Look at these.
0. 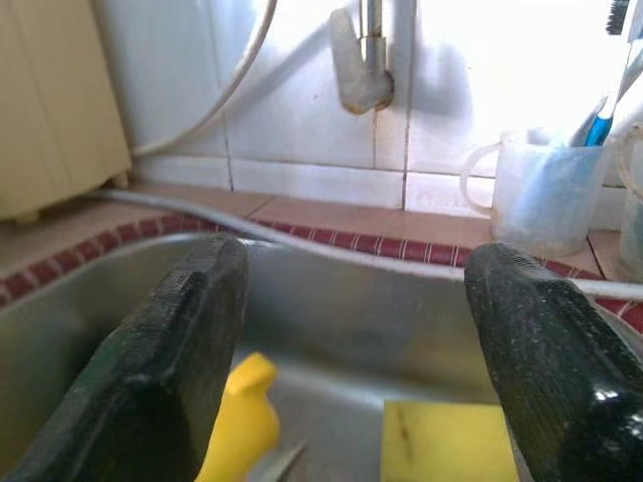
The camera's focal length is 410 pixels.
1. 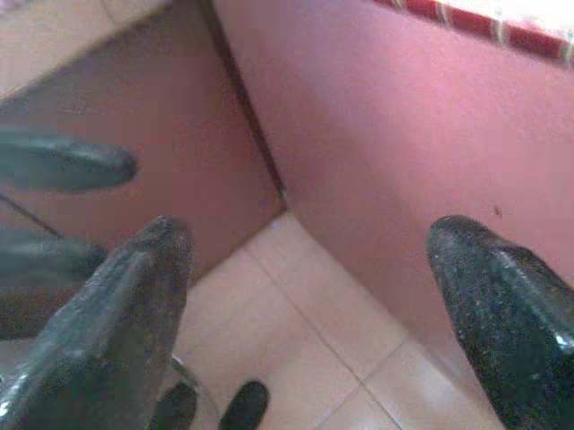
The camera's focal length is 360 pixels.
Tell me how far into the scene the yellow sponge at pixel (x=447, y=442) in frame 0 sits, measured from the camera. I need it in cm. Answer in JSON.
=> {"result_cm": 30.0}
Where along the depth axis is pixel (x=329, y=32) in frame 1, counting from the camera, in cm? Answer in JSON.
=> {"result_cm": 33.8}
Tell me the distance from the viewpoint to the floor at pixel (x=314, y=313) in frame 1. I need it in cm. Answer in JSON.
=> {"result_cm": 84.5}
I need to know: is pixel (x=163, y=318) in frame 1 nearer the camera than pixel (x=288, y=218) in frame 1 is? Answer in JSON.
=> {"result": true}
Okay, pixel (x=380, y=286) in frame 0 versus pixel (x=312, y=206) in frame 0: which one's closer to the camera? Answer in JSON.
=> {"result": "pixel (x=380, y=286) in frame 0"}
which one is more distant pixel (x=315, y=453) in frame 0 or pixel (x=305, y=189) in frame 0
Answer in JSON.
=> {"result": "pixel (x=305, y=189) in frame 0"}
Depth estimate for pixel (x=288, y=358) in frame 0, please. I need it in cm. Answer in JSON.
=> {"result_cm": 38.3}
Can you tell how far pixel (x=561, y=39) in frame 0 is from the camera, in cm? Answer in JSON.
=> {"result_cm": 28.9}
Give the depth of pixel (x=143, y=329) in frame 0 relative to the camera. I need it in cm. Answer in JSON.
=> {"result_cm": 6.1}
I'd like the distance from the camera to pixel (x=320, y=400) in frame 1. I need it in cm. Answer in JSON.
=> {"result_cm": 74.4}
